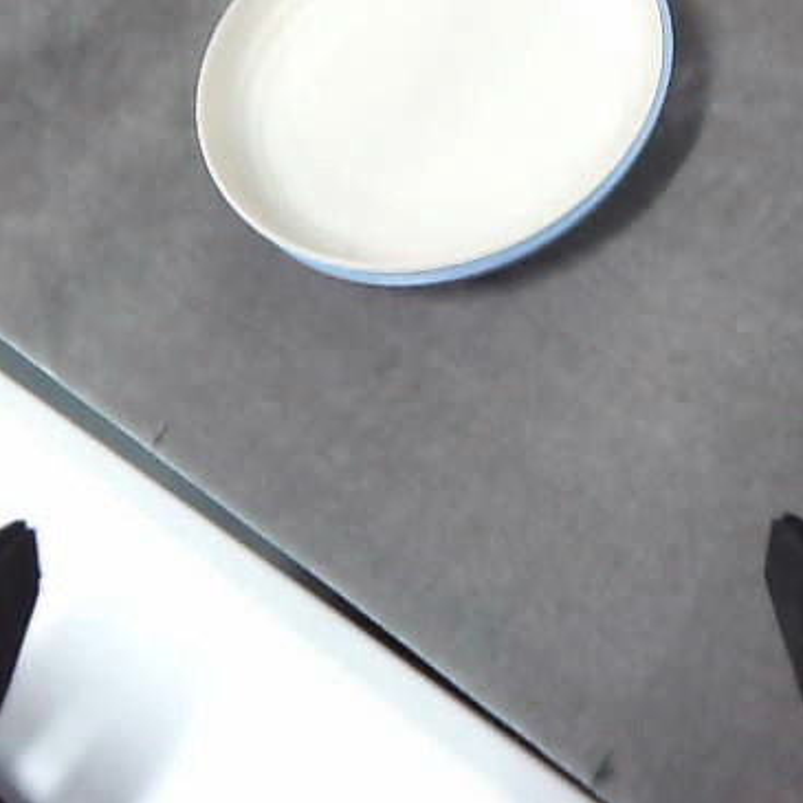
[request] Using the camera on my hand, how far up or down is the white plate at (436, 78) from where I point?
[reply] 0.8 cm up.
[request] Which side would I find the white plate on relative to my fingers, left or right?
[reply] Right.
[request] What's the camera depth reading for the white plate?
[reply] 44.8 cm.
